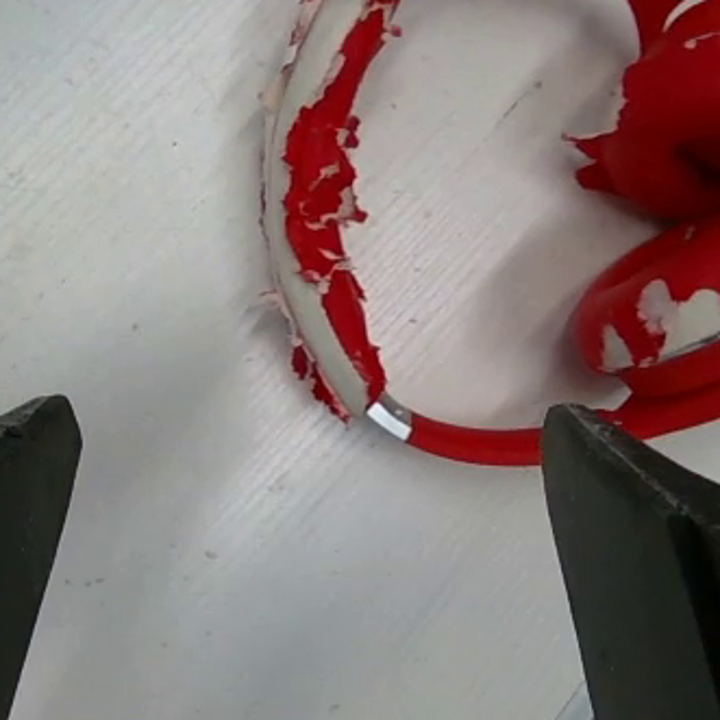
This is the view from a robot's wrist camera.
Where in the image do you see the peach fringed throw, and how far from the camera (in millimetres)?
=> Not in frame.
